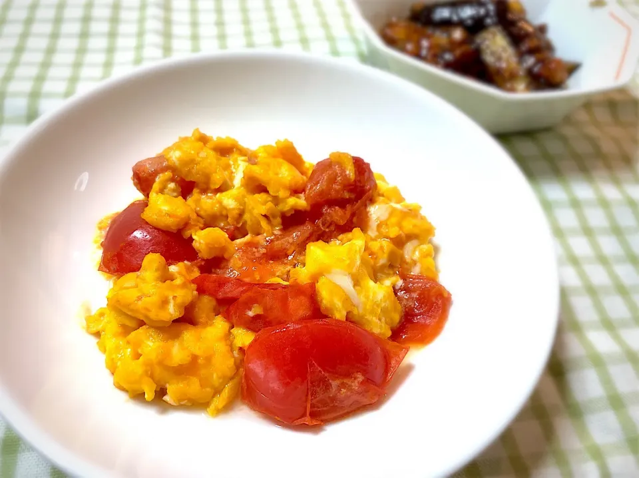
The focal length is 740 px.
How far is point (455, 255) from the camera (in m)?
0.30
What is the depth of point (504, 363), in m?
0.25
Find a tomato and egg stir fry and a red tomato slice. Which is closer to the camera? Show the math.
Tomato and egg stir fry: at (264, 281), depth ≈ 27.5 cm
Red tomato slice: at (317, 371), depth ≈ 24.4 cm
Depths: 24.4 < 27.5
Answer: red tomato slice
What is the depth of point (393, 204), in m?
0.29
